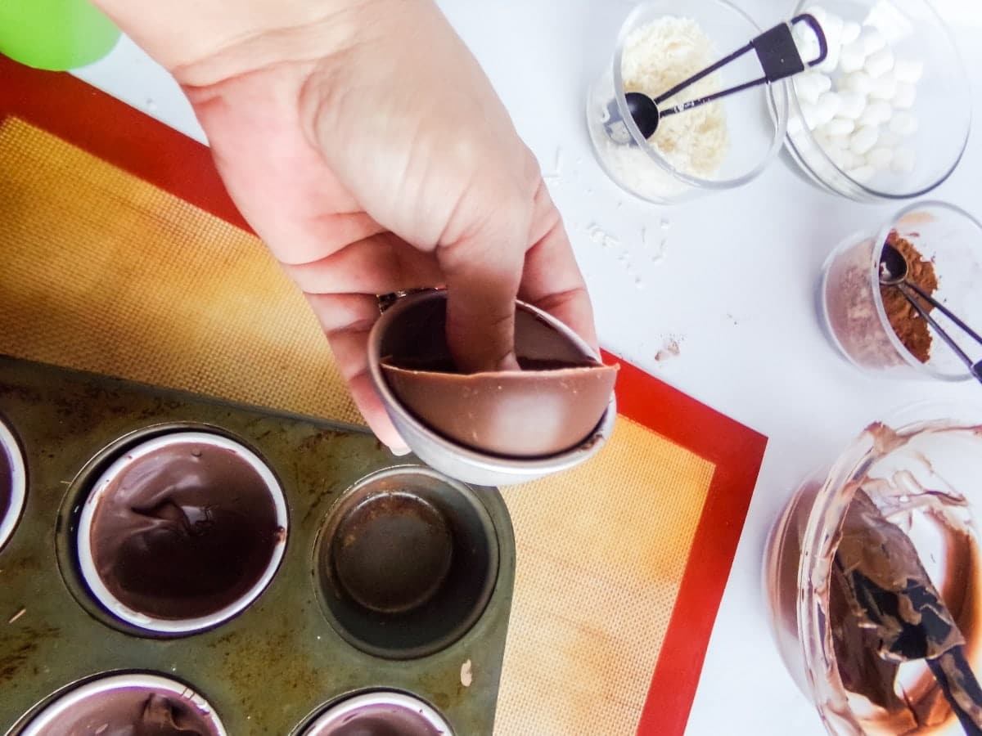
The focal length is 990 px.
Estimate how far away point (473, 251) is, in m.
0.29
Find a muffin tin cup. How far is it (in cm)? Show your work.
Position in the image: (134, 463)
Opposite edges: (101, 603), (259, 457)
Apparent span = √((259 - 101)² + (603 - 457)²) = 215 px
True span ≈ 7.0 cm
Distance from the camera = focal length · true span / apparent span = 990 · 7.0 / 215 = 32.2 cm
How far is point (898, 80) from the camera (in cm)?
43.0
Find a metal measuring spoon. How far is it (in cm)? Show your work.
Position in the image: (769, 59)
Opposite edges: (608, 129), (824, 33)
Apparent span = √((824 - 608)² + (129 - 33)²) = 236 px
True span ≈ 9.3 cm
Distance from the camera = focal length · true span / apparent span = 990 · 9.3 / 236 = 39.0 cm
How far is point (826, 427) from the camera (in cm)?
42.1
